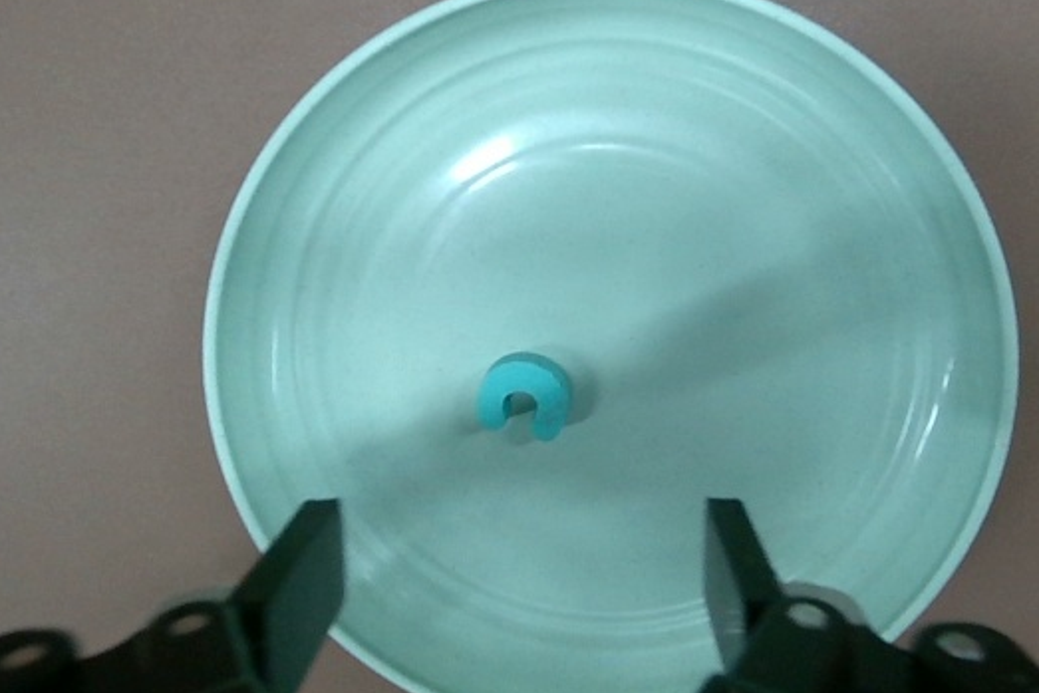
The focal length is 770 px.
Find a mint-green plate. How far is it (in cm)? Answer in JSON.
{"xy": [807, 247], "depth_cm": 19.6}
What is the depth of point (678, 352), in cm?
20.4
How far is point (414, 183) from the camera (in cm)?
19.8
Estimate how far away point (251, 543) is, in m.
0.23
